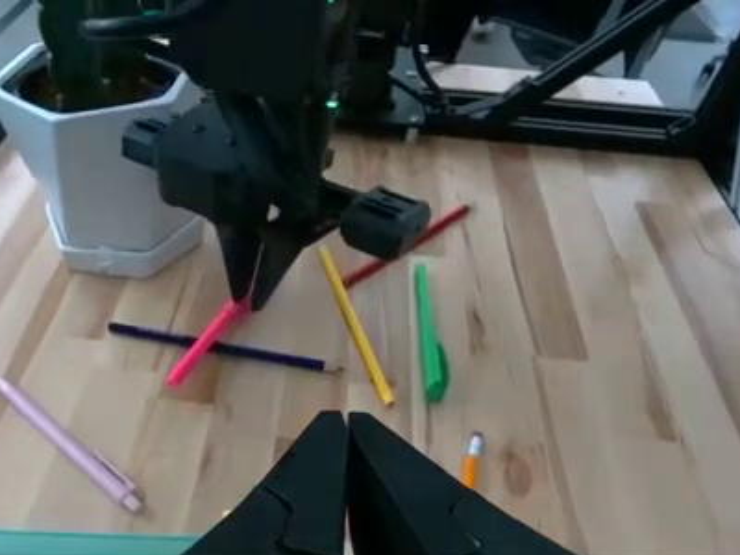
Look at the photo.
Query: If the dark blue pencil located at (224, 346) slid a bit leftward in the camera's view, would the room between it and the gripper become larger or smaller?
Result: larger
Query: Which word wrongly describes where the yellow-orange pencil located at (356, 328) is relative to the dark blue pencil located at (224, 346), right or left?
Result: left
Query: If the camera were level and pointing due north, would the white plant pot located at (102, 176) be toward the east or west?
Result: west
